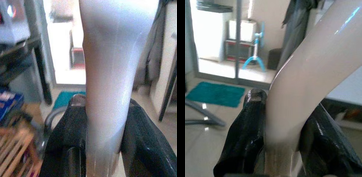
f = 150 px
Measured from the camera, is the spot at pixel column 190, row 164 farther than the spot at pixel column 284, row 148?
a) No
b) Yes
b
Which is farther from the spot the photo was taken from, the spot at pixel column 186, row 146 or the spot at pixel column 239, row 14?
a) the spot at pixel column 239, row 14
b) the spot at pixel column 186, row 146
a
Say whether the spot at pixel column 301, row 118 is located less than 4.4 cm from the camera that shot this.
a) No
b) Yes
a
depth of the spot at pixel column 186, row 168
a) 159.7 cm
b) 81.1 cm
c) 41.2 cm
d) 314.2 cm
b
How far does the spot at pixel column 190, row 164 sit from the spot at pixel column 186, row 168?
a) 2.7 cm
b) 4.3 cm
a
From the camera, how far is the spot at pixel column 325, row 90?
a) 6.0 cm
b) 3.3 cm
a
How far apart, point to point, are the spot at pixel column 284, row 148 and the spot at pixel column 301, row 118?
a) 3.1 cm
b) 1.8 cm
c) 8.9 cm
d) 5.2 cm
b
